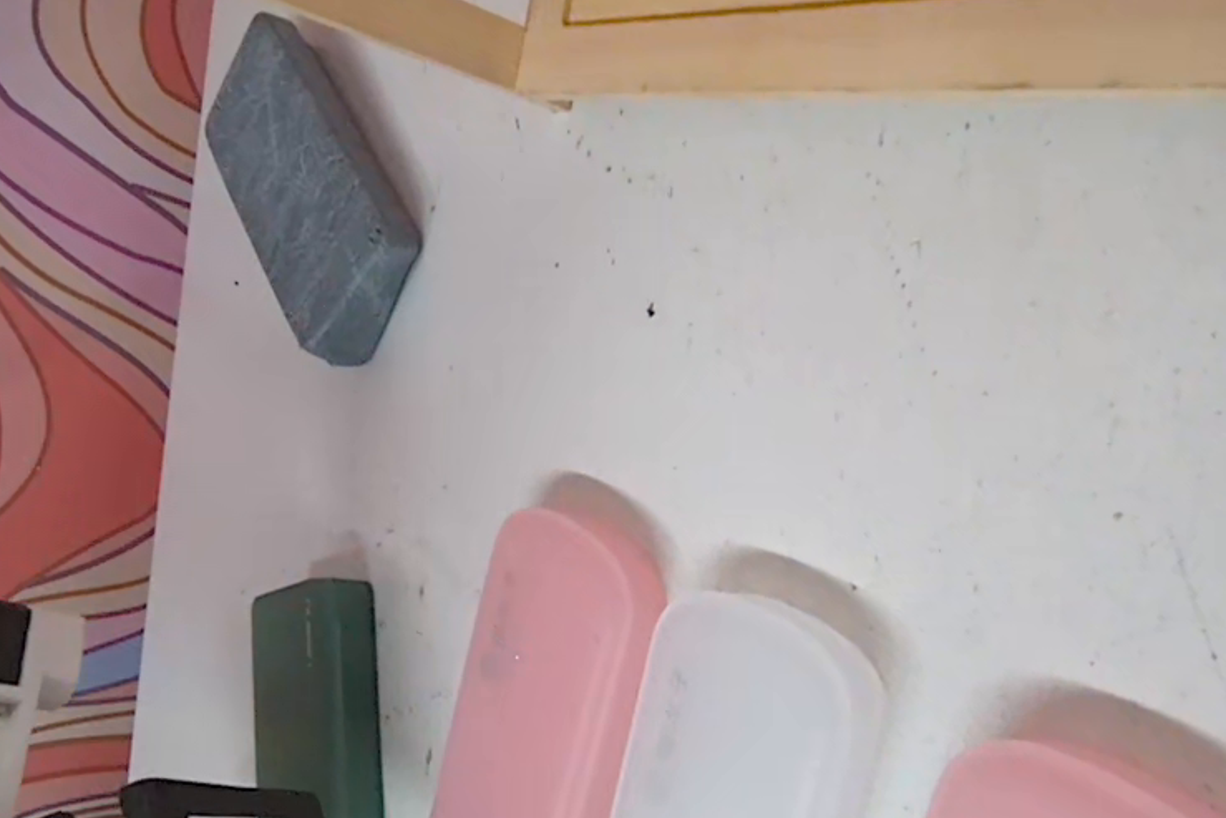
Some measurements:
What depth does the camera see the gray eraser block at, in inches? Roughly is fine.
18 inches.
